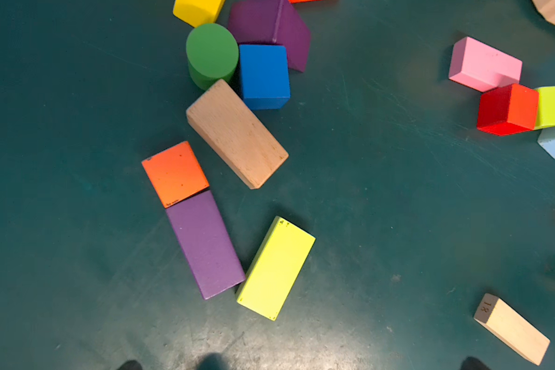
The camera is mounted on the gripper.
- What's the sideways correction so the jaws line up with the plain wooden block located at column 224, row 122 (inches)?
- About 1.8 inches to the left, I think.
- How far should you strafe to line up with the purple brick located at column 195, row 219 (inches)?
- 2.6 inches to the left or so.
- How much further along its pointing direction must the tool tip go to reach the level of the plain wooden block located at column 224, row 122 (inches)?
- Roughly 4.7 inches ahead of the tips.
- How much more must the gripper move forward for its fingers to be level with the purple brick located at column 195, row 219 (inches)?
- Still 4.1 inches.
